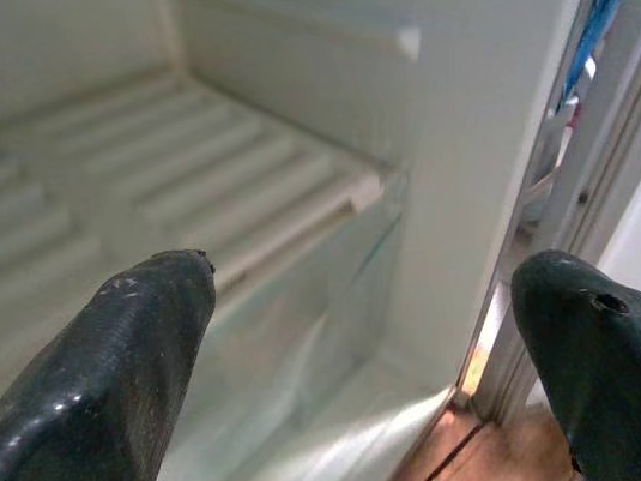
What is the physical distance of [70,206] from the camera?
298mm

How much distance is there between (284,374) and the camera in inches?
15.08

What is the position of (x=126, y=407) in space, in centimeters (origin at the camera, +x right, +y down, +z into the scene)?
(-2.6, 2.2, 6.4)

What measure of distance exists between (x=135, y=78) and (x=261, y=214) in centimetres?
22.7

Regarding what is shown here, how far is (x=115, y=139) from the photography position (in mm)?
357

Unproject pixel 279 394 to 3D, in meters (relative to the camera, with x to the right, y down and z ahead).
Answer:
(-0.033, 0.125, 0.393)

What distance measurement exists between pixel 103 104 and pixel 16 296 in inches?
8.13

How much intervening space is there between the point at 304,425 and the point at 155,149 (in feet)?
0.91

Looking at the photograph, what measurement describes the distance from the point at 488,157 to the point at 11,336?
0.969ft

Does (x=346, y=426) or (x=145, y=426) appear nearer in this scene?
(x=145, y=426)

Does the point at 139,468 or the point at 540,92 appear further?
the point at 540,92

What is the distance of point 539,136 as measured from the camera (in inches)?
11.83

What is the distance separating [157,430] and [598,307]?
0.07m

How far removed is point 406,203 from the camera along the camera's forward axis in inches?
15.48

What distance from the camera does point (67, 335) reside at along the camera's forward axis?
67 millimetres

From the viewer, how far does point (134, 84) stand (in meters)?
0.43

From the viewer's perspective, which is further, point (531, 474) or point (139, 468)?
point (531, 474)

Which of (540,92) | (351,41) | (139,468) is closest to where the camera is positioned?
(139,468)

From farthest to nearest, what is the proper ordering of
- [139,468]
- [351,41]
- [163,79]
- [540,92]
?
1. [163,79]
2. [351,41]
3. [540,92]
4. [139,468]

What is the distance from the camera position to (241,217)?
0.966 ft

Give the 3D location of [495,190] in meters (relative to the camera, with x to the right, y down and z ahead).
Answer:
(0.124, -0.035, 0.339)

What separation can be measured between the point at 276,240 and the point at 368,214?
0.306 feet

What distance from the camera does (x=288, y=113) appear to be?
42.2cm
